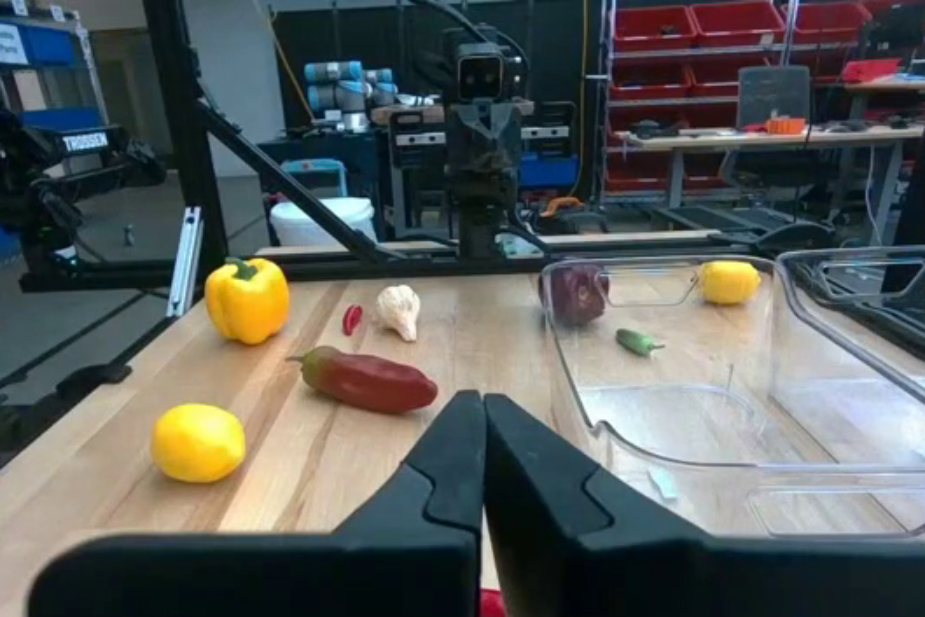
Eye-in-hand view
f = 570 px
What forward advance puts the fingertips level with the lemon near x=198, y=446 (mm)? 209
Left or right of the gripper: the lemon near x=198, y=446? left
